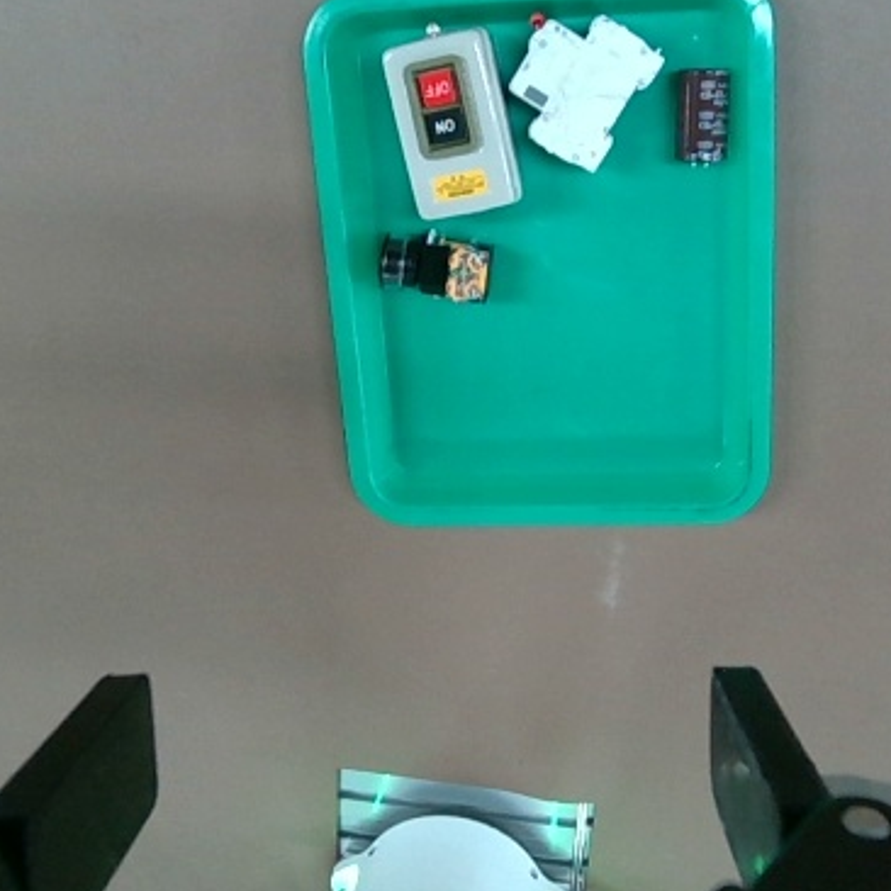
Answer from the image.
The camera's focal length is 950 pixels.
From the wrist camera view, how far is the green tray at (595, 395) from the fingertips?

17.6 inches

